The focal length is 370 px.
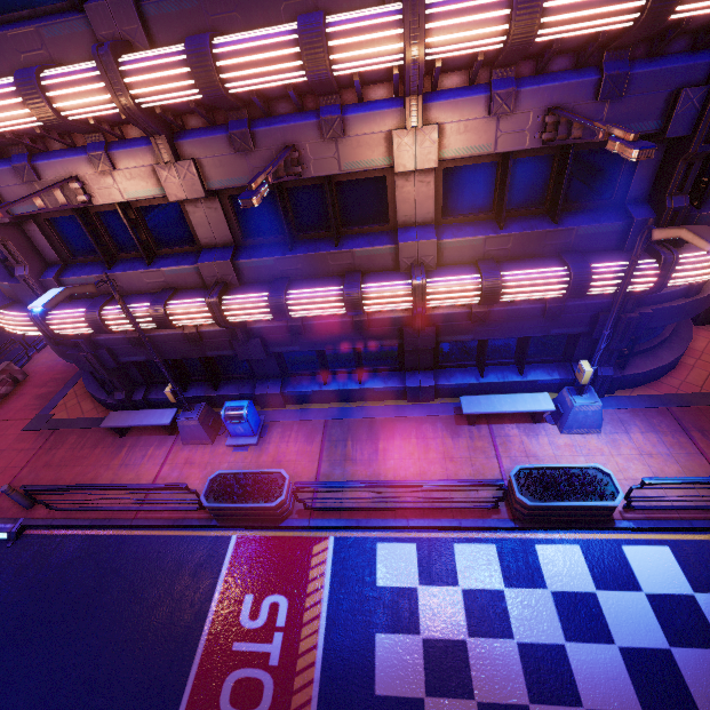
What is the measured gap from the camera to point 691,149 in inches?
269

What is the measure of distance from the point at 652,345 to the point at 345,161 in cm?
1048

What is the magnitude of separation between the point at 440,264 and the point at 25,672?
509 inches

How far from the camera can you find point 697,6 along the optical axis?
532 centimetres

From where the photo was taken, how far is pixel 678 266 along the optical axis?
783 cm

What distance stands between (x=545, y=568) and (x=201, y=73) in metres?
11.6

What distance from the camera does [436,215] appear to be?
8694 millimetres

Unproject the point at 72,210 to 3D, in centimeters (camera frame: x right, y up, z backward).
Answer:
(-676, 344, -873)

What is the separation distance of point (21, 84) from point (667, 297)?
1431 centimetres

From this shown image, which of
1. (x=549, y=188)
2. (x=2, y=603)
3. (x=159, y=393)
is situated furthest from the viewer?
(x=159, y=393)

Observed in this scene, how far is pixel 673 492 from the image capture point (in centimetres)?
874

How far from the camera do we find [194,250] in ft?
31.6

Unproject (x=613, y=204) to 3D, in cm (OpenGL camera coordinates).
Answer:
(580, 339, -831)

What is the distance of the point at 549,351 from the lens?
37.1ft

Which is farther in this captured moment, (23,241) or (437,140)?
(23,241)

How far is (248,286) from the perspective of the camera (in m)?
9.46

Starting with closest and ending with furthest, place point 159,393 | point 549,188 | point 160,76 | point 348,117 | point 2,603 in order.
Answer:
point 160,76, point 348,117, point 549,188, point 2,603, point 159,393

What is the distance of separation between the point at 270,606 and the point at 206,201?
371 inches

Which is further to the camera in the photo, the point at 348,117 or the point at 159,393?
the point at 159,393

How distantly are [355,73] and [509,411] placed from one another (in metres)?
8.65

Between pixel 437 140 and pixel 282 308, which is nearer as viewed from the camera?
pixel 437 140

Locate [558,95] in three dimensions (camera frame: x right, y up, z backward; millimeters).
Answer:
(3660, 4670, -6669)

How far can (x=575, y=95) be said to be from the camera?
6.66m
